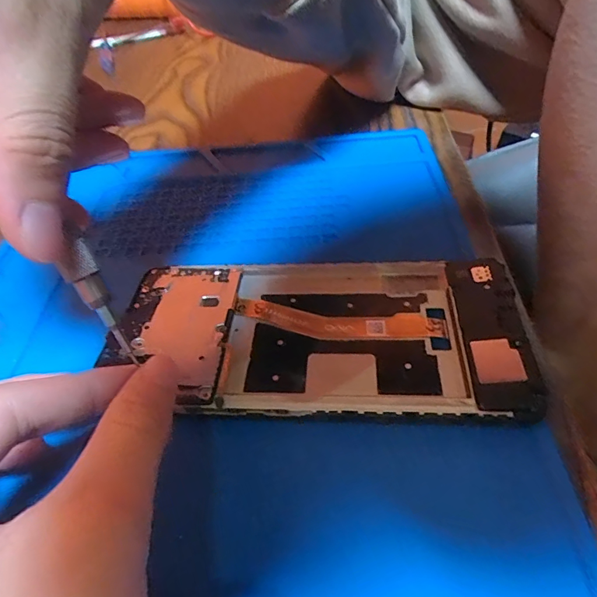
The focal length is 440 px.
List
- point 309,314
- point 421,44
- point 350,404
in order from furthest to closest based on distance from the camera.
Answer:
point 421,44 → point 309,314 → point 350,404

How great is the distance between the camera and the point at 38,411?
0.362 ft

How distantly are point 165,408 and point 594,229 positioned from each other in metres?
0.251

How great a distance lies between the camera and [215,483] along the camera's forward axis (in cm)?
13.7

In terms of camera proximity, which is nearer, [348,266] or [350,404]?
[350,404]

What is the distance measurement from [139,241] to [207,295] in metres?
0.065

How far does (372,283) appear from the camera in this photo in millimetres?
180

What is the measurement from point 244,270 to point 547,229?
19.7 cm

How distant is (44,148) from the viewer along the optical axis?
10.1 centimetres

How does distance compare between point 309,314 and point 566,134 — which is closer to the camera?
point 309,314

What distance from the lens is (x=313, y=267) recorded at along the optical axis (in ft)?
0.616

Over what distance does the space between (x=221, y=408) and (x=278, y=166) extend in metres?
0.157

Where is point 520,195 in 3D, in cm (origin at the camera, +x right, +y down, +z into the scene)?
(25.4, -11.8, 50.0)

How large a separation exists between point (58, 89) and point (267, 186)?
14.6 cm

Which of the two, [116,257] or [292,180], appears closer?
[116,257]

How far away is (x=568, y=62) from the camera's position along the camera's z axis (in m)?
0.209

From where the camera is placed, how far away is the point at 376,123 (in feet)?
0.933

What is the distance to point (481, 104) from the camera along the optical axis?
28.1 cm

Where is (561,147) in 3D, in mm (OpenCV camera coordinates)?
(143, -83, 238)

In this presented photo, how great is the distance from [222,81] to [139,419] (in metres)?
0.325

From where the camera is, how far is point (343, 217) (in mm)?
220

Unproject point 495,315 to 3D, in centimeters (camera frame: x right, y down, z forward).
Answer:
(7.0, 0.6, 15.5)

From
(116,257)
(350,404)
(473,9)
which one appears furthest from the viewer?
(473,9)
